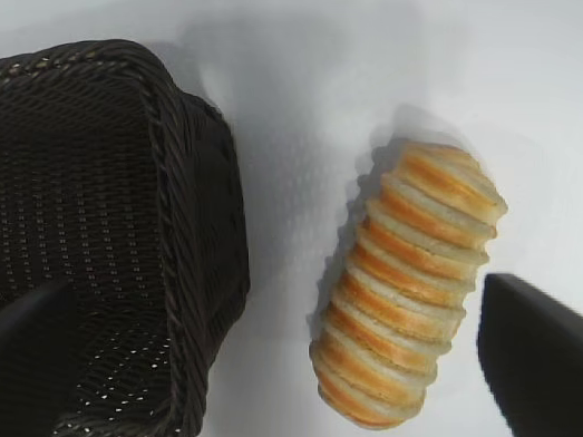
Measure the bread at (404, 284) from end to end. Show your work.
Real size ~ 13.8 cm
Edges: (349, 419), (460, 150)
Size in pixels = sqrt((460 - 349)**2 + (419 - 150)**2) = 291 px
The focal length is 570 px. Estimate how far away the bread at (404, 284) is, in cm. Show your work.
Depth = focal length * real size / size in pixels = 570 * 13.8 / 291 = 27.0 cm
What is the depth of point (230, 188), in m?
0.322
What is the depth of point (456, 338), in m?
0.290
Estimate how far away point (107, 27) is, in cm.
37.4
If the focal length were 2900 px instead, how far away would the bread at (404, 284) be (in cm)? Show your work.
Depth = focal length * real size / size in pixels = 2900 * 13.8 / 291 = 137.5 cm
